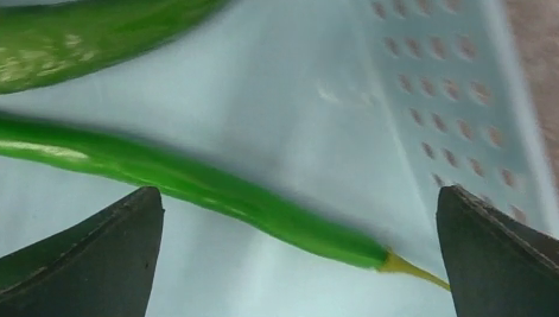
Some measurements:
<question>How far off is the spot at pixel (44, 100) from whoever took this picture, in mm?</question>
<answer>188 mm</answer>
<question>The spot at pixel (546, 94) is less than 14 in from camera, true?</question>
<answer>Yes</answer>
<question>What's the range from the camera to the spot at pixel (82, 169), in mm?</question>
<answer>187 mm</answer>
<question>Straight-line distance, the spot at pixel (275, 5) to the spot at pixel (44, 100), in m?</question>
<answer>0.092 m</answer>
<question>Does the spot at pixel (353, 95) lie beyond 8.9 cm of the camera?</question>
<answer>Yes</answer>
